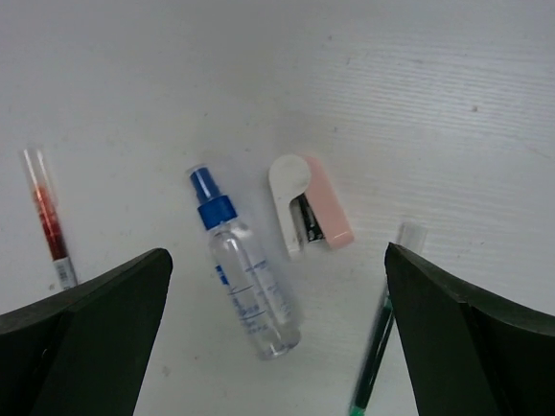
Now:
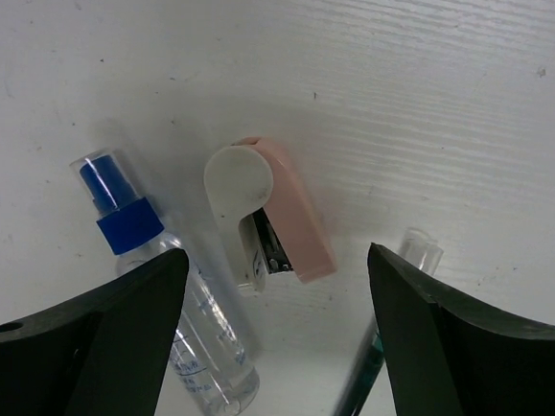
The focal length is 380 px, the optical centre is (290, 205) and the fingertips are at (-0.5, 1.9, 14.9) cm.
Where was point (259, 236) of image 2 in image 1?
[302, 215]
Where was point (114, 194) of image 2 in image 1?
[209, 190]
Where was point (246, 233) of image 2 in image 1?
[293, 212]
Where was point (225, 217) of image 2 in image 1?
[281, 198]
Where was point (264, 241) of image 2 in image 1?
[305, 218]
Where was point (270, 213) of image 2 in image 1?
[309, 197]
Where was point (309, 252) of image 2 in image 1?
[335, 224]
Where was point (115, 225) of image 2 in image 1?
[208, 210]
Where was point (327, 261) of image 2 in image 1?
[349, 231]
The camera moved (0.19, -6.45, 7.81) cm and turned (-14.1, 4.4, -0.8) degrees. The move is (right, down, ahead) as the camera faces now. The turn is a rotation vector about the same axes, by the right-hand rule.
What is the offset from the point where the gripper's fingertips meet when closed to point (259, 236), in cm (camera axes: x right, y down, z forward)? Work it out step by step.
Same point in image 1: (302, 215)
Lens distortion: small
Without the rotation = (302, 215) rotated by (14.1, -4.4, 0.8) degrees = (273, 120)
Disparity in y = 120 - 236 = -116 px
Pixels from centre = 120 - 205 = -85 px
Depth = (focal length * move down - pixels from centre * move ahead) / disparity = (380 * (-6.45) - (-85) * 7.81) / (-116) = (-2451 - (-663.85)) / (-116) = -1787.15 / (-116) = 15.4 cm
Right of the camera = (x - centre x) * depth / focal length = (259 - 290) * 15.4 / 380 = -1.3 cm
Down from the camera = (y - centre y) * depth / focal length = (236 - 205) * 15.4 / 380 = 1.3 cm
Offset = (right, down, depth) - fingertips = (-1.3, 1.3, 15.4) - (-0.5, 1.9, 14.9) = (-0.8, -0.6, 0.5) cm
Between the fingers? maybe
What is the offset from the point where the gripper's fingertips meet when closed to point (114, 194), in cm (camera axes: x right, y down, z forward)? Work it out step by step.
Same point in image 1: (209, 190)
Lens distortion: small
Without the rotation = (209, 190) rotated by (14.1, -4.4, 0.8) degrees = (175, 91)
Disparity in y = 91 - 194 = -103 px
Pixels from centre = 91 - 205 = -114 px
Depth = (focal length * move down - pixels from centre * move ahead) / disparity = (380 * (-6.45) - (-114) * 7.81) / (-103) = (-2451 - (-890.34)) / (-103) = -1560.66 / (-103) = 15.2 cm
Right of the camera = (x - centre x) * depth / focal length = (114 - 290) * 15.2 / 380 = -7.0 cm
Down from the camera = (y - centre y) * depth / focal length = (194 - 205) * 15.2 / 380 = -0.4 cm
Offset = (right, down, depth) - fingertips = (-7.0, -0.4, 15.2) - (-0.5, 1.9, 14.9) = (-6.5, -2.3, 0.3) cm
Between the fingers? no
